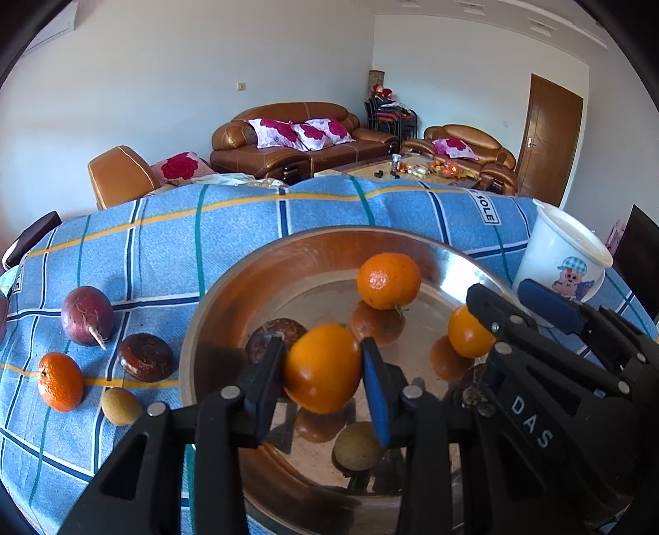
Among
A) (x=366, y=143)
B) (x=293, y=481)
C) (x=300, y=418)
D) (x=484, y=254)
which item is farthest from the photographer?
(x=366, y=143)

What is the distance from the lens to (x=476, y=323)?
0.477 ft

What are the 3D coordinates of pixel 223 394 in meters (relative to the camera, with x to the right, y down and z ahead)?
(-0.032, 0.037, 0.071)

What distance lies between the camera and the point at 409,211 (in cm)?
23.2

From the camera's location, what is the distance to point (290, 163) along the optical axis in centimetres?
181.8

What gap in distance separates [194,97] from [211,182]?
4.572 feet

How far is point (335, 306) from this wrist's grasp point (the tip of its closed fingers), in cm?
6.7

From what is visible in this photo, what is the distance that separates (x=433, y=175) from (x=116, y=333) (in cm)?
184.9

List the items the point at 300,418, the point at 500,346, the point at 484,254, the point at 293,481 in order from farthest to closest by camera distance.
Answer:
the point at 484,254, the point at 300,418, the point at 293,481, the point at 500,346

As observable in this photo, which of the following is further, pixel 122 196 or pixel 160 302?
pixel 122 196

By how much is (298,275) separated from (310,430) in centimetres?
11.8

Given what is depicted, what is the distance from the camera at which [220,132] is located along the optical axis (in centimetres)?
197.0

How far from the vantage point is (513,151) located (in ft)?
8.181

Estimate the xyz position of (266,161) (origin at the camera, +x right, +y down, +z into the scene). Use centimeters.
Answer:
(-42.0, -91.0, 172.3)

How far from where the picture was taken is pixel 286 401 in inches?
5.37

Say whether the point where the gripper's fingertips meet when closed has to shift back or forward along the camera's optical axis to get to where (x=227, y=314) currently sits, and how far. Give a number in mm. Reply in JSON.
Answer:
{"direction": "forward", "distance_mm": 24}

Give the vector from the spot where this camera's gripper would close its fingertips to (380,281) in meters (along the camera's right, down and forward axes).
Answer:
(0.041, -0.035, 0.041)

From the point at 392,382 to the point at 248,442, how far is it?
52 mm

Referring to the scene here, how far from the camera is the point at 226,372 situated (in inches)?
5.35

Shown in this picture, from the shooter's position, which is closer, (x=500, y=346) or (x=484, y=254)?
(x=500, y=346)

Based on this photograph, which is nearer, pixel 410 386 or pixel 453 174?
pixel 410 386

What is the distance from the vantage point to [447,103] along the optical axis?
2745 millimetres

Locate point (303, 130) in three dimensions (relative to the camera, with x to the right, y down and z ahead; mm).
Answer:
(-183, -1460, 2125)

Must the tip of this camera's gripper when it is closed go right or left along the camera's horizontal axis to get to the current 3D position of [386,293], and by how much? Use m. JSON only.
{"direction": "right", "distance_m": 0.045}

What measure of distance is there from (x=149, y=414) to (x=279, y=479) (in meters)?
0.074

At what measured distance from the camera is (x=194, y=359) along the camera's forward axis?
0.384ft

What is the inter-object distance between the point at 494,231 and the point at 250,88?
2840mm
